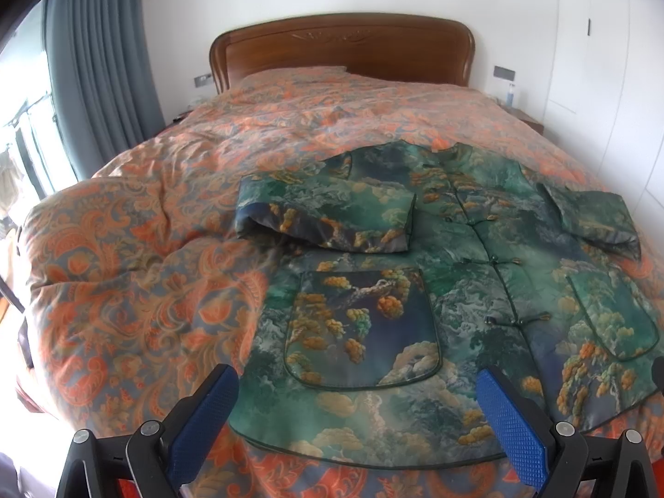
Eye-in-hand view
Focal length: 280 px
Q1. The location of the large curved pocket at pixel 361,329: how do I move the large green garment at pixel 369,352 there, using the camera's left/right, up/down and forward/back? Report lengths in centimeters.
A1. 0.6 cm left, then 1.7 cm up, then 1.5 cm forward

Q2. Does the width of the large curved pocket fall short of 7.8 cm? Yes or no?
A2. no

